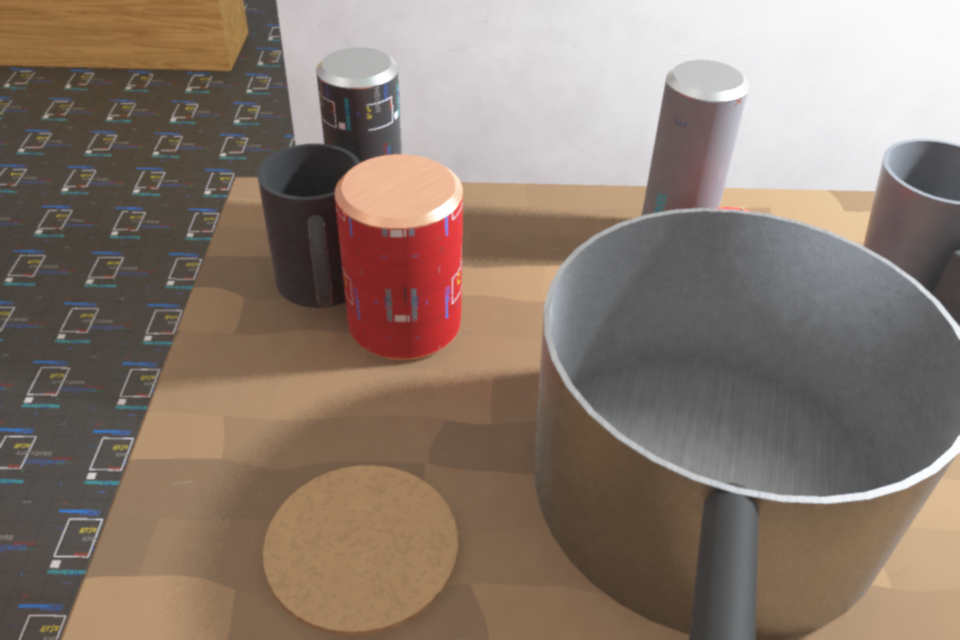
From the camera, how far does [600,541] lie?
0.420 meters

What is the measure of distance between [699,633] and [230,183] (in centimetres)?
194.3

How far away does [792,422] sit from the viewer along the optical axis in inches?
20.68

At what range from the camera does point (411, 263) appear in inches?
19.93

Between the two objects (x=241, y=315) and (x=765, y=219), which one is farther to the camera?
(x=241, y=315)

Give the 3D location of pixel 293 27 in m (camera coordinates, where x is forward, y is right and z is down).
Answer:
(0.918, -0.193, -0.303)

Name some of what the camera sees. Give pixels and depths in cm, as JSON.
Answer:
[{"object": "pot", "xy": [744, 401], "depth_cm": 53.7}, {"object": "coaster", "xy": [360, 550], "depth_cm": 45.3}]

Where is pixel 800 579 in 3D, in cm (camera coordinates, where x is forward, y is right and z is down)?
(38.7, 14.0, 11.3)

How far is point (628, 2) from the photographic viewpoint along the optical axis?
35.41 inches

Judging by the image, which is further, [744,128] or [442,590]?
[744,128]

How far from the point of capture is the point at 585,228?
672mm

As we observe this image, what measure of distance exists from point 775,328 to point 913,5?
0.559 m

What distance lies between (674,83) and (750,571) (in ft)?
1.144

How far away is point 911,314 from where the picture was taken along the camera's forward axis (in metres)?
0.454

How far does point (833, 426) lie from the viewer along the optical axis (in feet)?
1.718

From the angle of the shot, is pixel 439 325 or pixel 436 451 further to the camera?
pixel 439 325

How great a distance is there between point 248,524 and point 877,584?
0.326 m

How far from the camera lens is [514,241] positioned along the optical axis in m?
0.657
